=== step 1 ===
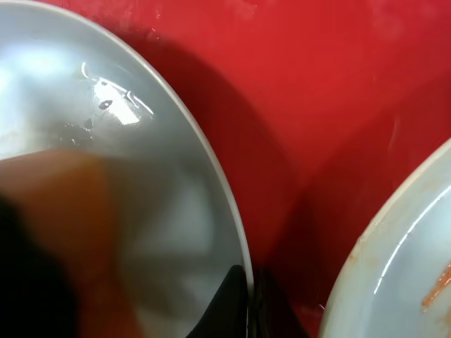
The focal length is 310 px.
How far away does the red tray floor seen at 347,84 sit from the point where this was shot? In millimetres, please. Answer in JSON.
{"value_mm": 86}
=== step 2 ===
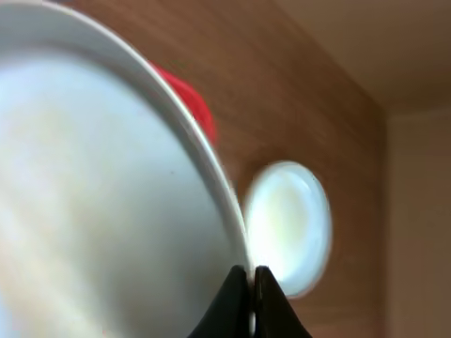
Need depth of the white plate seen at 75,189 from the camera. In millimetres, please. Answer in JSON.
{"value_mm": 135}
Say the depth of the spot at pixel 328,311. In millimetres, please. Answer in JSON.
{"value_mm": 522}
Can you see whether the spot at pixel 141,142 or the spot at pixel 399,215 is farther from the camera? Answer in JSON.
{"value": "spot at pixel 399,215"}
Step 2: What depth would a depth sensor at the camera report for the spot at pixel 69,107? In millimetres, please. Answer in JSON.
{"value_mm": 128}
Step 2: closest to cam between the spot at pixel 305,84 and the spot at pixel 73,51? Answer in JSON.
{"value": "spot at pixel 73,51"}
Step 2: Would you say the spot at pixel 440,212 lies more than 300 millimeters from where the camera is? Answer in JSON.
{"value": true}
